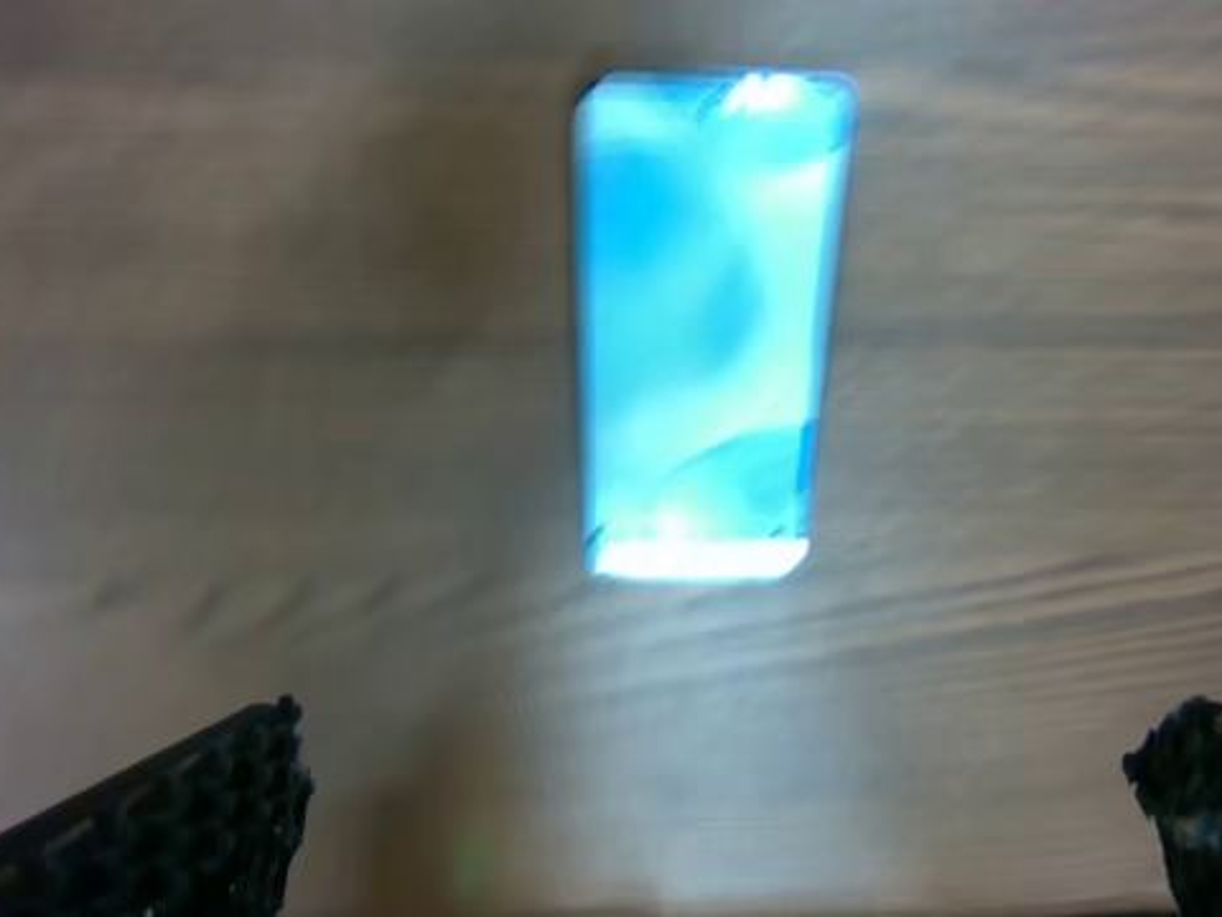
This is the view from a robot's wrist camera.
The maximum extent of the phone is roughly 163 millimetres.
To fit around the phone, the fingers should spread 76 millimetres.
